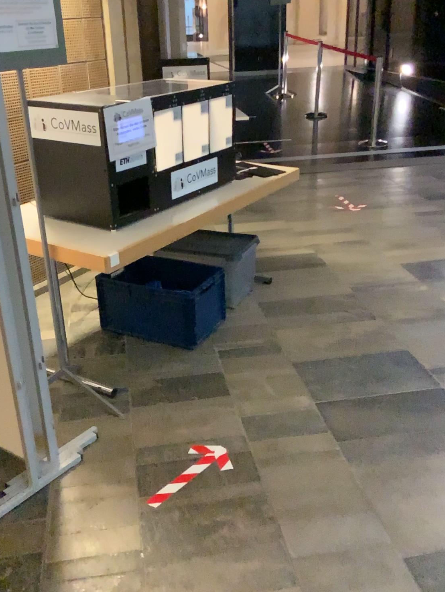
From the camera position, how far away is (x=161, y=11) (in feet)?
15.8

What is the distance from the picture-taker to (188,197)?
314cm

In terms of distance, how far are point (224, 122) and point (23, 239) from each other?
1.28 metres

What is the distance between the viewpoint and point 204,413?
274cm

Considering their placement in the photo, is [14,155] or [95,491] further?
[14,155]

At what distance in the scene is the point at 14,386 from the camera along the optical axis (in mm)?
2208

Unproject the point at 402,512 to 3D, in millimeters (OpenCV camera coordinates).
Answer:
(604, 727, 2167)

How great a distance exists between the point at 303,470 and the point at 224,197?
4.73 feet

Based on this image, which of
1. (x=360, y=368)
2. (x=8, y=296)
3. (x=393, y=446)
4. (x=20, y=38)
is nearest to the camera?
(x=8, y=296)

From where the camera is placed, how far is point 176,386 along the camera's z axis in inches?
116

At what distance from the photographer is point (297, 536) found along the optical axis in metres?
2.08

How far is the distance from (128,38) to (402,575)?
364 cm

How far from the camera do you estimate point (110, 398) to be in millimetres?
2839

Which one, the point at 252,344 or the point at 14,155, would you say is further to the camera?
the point at 252,344

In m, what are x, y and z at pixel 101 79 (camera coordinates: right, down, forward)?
(-0.79, -1.42, 4.13)

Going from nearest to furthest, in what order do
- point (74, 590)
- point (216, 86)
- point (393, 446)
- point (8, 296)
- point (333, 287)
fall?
point (74, 590)
point (8, 296)
point (393, 446)
point (216, 86)
point (333, 287)

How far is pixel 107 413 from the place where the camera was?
276cm

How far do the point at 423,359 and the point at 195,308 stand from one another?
114 cm

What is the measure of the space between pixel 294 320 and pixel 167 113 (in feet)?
4.35

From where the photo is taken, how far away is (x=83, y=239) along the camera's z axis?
8.56ft

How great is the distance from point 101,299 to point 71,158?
0.93 meters

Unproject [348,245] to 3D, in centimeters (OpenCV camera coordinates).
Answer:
(91, -37, 460)

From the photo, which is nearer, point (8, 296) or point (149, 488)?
point (8, 296)
